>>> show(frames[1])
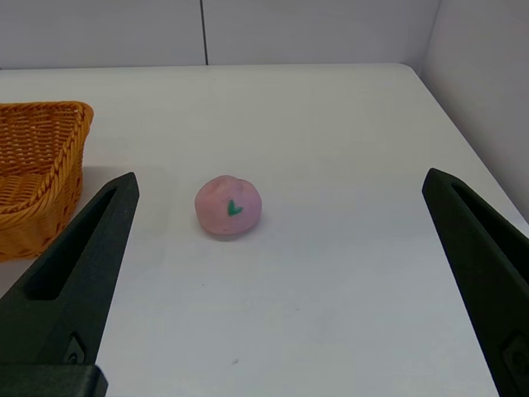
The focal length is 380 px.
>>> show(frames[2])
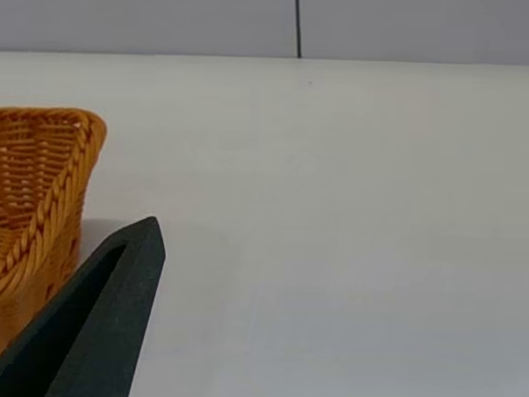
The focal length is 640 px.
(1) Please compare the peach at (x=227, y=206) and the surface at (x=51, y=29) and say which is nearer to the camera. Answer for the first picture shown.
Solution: Pretty sure it's the peach at (x=227, y=206).
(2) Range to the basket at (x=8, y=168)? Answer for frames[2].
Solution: Looks like 442 mm.
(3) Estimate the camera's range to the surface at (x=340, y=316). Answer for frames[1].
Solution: Roughly 287 mm from the viewpoint.
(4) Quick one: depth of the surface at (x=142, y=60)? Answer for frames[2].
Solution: That's 728 mm.
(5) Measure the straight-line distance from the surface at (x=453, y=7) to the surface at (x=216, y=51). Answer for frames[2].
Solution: Roughly 254 mm.
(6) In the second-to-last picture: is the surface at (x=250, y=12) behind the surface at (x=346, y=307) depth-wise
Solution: yes
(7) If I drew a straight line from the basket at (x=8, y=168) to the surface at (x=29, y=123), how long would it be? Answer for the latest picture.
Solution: roughly 34 mm
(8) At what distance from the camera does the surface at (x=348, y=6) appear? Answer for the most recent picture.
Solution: Close to 668 mm.
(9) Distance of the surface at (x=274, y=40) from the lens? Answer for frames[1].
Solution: The surface at (x=274, y=40) sits about 652 mm away.
